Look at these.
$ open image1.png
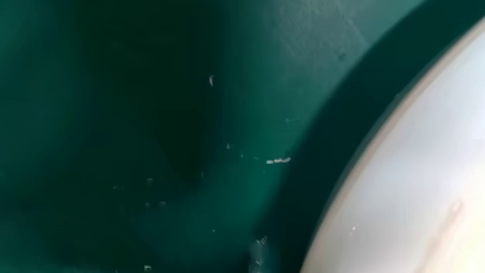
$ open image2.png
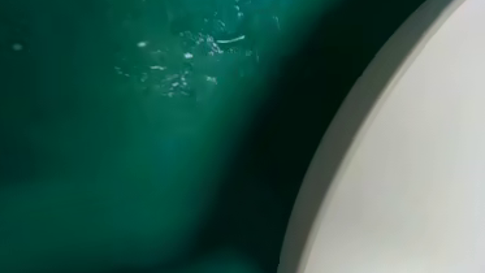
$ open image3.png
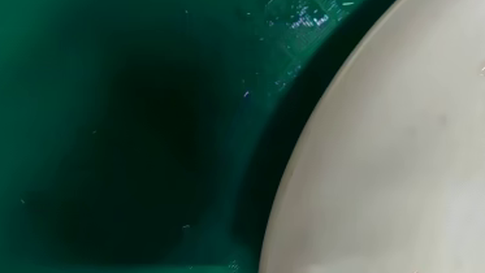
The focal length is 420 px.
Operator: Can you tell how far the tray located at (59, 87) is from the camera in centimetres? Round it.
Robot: about 10 centimetres
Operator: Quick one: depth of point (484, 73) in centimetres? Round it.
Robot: about 10 centimetres
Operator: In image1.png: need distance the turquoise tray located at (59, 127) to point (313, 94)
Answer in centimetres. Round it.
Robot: about 5 centimetres
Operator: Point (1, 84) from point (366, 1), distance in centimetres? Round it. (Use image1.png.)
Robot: about 7 centimetres
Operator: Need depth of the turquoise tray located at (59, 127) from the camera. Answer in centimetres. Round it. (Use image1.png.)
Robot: about 9 centimetres
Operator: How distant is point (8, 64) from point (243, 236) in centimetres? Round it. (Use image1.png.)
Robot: about 6 centimetres
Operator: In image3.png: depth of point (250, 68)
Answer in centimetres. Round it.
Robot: about 10 centimetres
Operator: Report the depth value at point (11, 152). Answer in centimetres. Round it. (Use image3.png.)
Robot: about 10 centimetres
